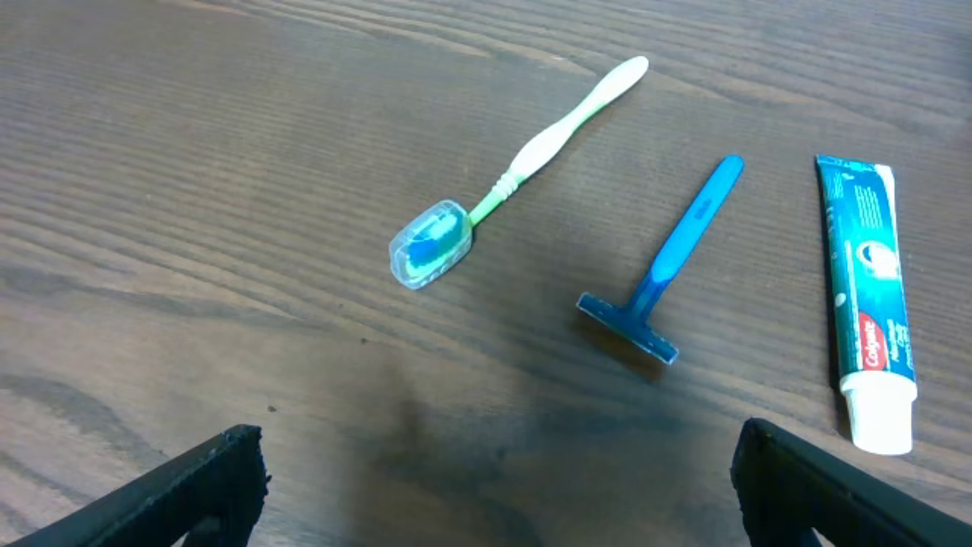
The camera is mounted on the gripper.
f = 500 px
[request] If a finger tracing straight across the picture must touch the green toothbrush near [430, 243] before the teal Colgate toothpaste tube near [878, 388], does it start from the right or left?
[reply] left
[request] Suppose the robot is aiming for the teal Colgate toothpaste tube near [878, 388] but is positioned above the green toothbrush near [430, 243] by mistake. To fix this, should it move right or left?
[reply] right
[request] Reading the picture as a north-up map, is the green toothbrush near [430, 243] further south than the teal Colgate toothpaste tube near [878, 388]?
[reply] no
